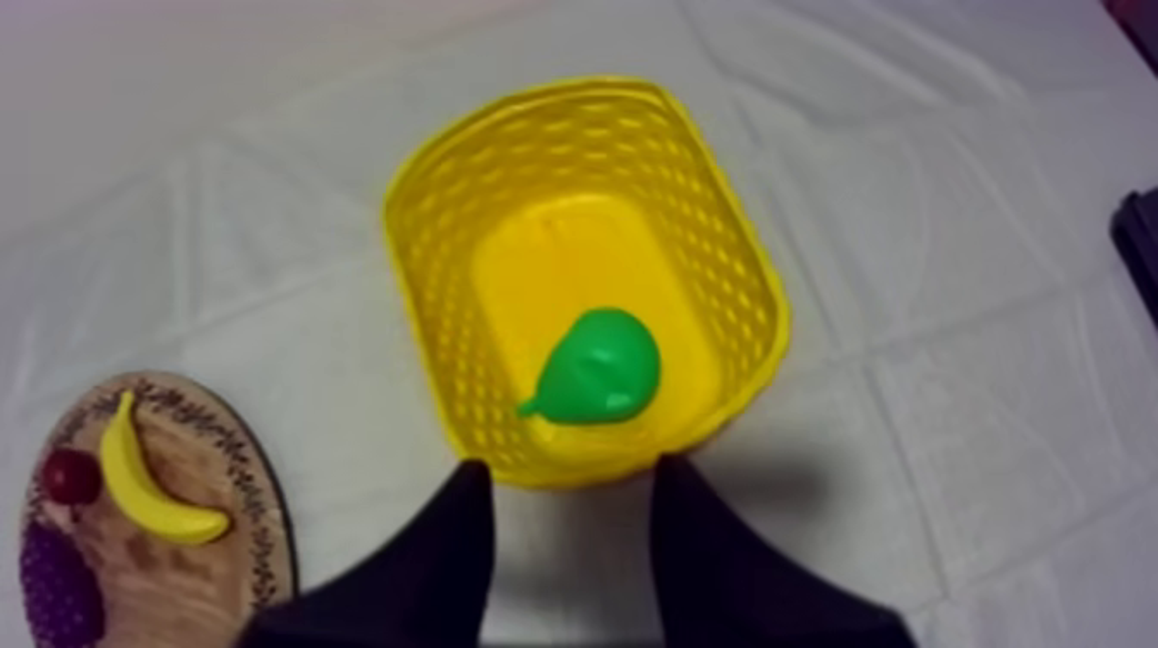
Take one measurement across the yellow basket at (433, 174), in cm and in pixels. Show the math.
Real span ≈ 17.5 cm
Edge pixels: (414, 336), (751, 224)
Apparent span = √((751 - 414)² + (336 - 224)²) = 355 px
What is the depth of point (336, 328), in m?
0.437
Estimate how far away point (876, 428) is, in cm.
38.7
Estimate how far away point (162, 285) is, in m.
0.462
